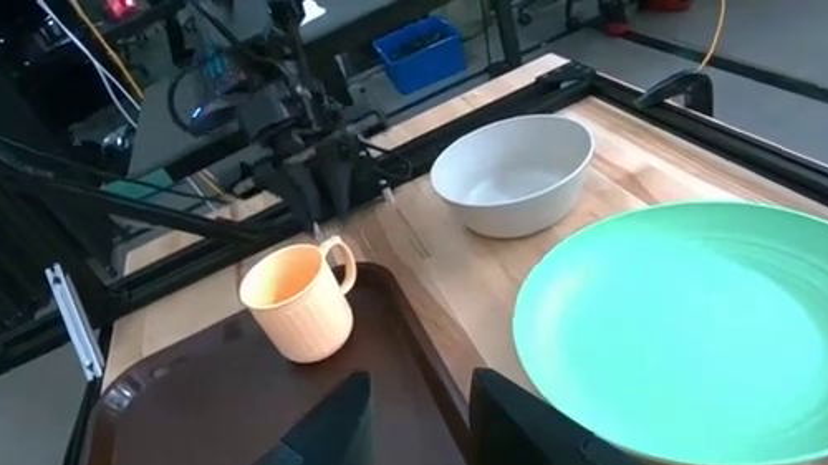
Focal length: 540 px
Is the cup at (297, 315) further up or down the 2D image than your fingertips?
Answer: Up.
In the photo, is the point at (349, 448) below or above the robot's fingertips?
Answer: Below.
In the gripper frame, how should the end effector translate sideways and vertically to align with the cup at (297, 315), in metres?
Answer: Left by 0.073 m, down by 0.128 m.
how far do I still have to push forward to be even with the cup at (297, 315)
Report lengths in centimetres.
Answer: 35.3 cm.
